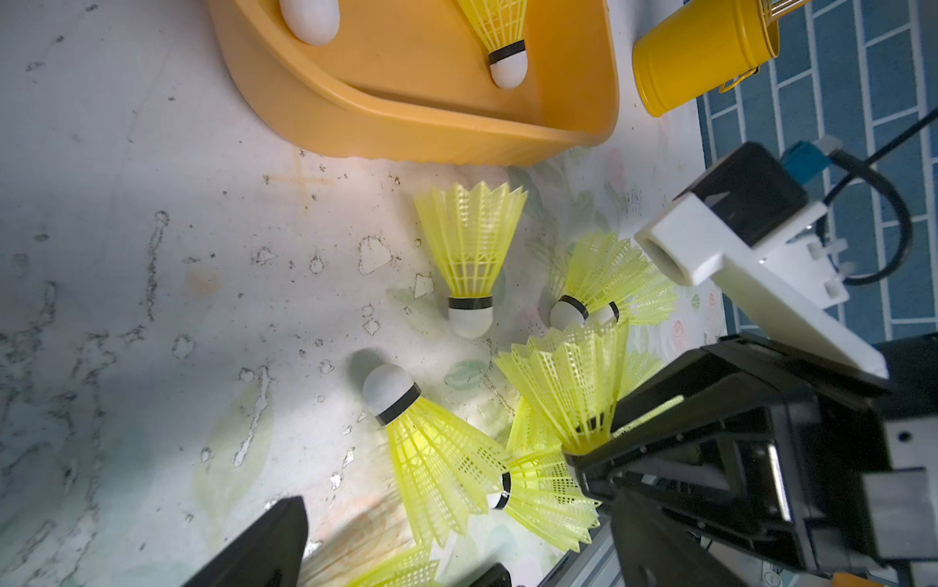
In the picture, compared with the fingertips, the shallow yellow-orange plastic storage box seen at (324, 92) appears higher.
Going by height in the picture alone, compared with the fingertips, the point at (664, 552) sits lower.
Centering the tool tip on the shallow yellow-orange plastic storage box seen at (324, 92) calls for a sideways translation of 45mm to the left.
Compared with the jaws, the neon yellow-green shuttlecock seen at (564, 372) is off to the right.
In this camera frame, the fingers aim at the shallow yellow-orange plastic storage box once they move up.
